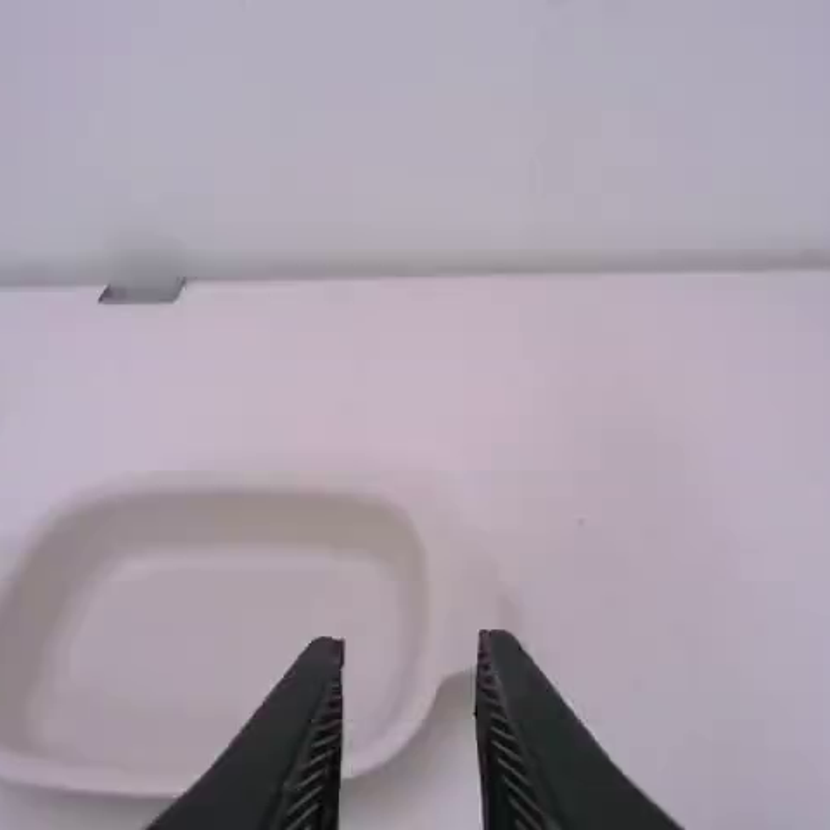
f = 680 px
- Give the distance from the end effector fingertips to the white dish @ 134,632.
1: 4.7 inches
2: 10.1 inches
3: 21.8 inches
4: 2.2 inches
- 2
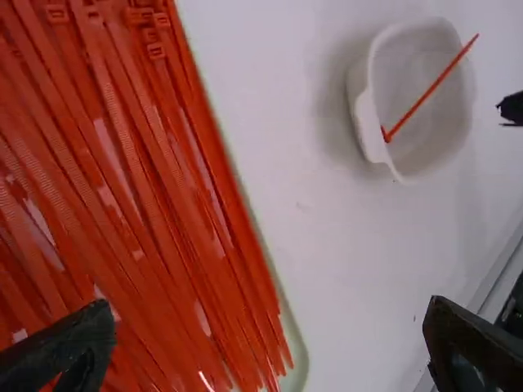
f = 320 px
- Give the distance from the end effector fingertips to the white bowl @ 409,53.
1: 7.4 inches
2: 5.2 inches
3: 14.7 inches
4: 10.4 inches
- 3
